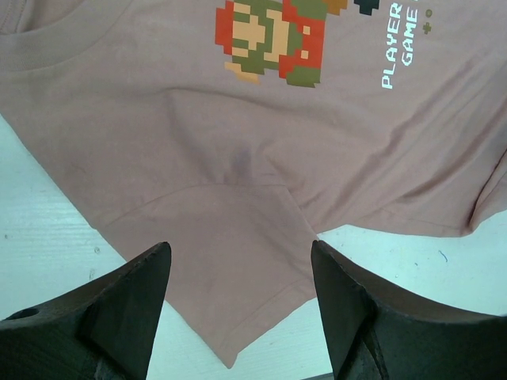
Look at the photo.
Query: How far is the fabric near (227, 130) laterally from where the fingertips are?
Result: 17 millimetres left
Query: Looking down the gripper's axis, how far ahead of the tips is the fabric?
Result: approximately 132 millimetres
